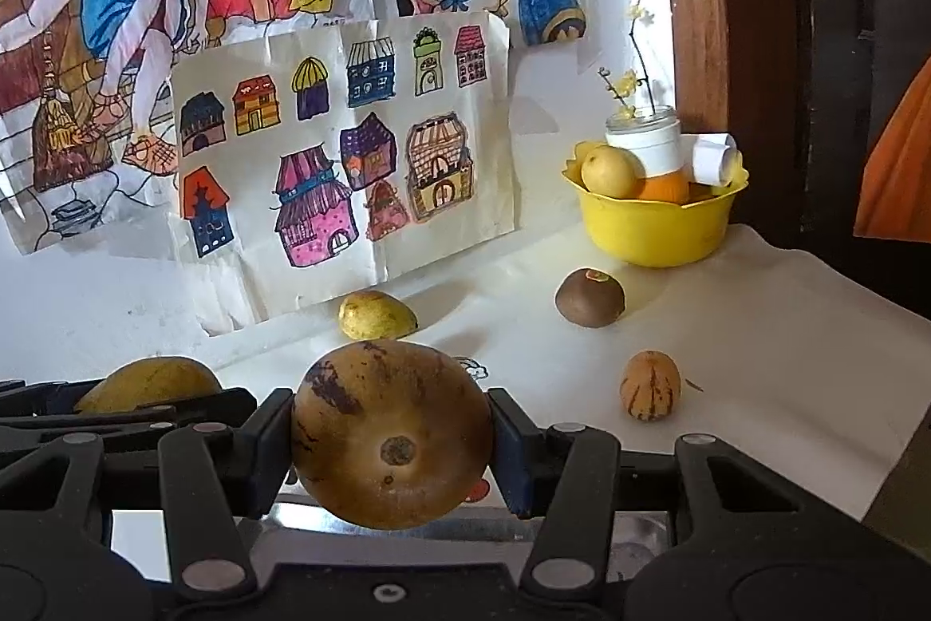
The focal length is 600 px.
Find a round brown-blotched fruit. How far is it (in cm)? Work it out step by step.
Location: (389, 428)
Opposite edges: (292, 435), (492, 435)
Span in the image = 492 - 292 = 200 px
Actual span: about 4.1 cm
Depth = focal length * actual span / span in the image = 600 * 4.1 / 200 = 12.3 cm
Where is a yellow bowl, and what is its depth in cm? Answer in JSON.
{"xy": [642, 233], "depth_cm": 56.9}
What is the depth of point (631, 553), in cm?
31.6
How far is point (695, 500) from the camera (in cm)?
6.8
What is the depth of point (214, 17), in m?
0.46
